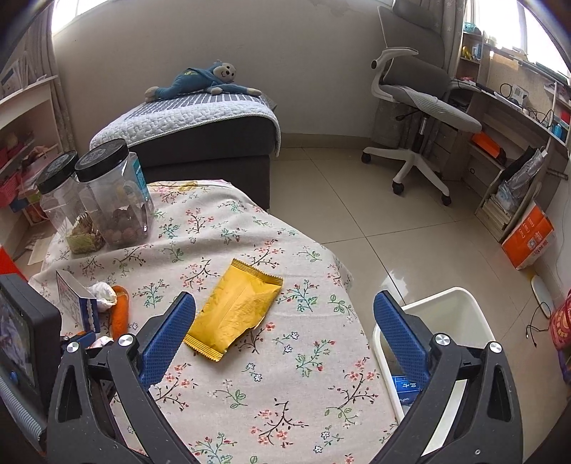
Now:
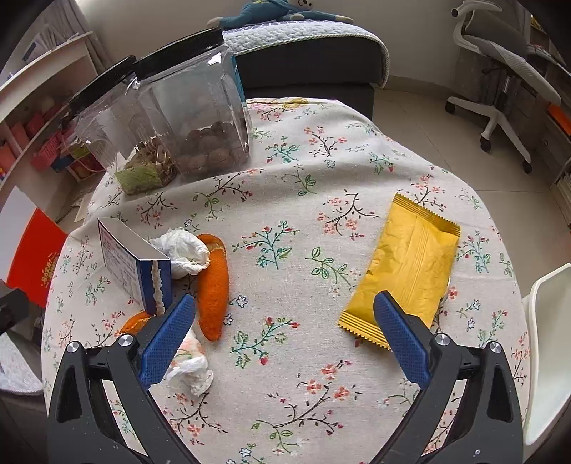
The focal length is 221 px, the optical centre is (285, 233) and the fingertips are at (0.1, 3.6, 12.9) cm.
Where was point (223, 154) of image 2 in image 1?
[131, 232]
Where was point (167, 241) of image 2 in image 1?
[95, 288]
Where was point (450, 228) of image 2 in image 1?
[273, 280]
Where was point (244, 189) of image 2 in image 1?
[141, 258]
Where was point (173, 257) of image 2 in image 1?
[98, 298]
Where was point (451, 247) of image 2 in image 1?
[268, 294]
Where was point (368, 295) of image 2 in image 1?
[198, 324]
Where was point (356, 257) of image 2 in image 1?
[199, 302]
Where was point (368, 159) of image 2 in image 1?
[220, 234]
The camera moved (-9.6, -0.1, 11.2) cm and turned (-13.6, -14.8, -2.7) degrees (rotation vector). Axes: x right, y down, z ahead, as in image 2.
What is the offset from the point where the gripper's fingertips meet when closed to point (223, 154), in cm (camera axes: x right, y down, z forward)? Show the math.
Same point in image 1: (131, 232)
Lens distortion: too large to triangulate
Depth ≈ 21.6 cm
Right of the camera ≈ -6.5 cm
Down from the camera ≈ -8.3 cm
From the fingertips = (right, down, depth) − fingertips = (-6.5, -8.3, 21.6) − (0.1, 3.6, 12.9) = (-6.6, -11.9, 8.7) cm
If I closed now, would that point be between the fingertips? no
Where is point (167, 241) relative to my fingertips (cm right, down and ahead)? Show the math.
Same point in image 1: (95, 288)
Lens distortion: too large to triangulate
Depth ≈ 15.2 cm
Right of the camera ≈ -9.1 cm
Down from the camera ≈ 0.7 cm
From the fingertips = (right, down, depth) − fingertips = (-9.1, 0.7, 15.2) − (0.1, 3.6, 12.9) = (-9.2, -2.9, 2.3) cm
If I closed now, would that point be between the fingertips? no
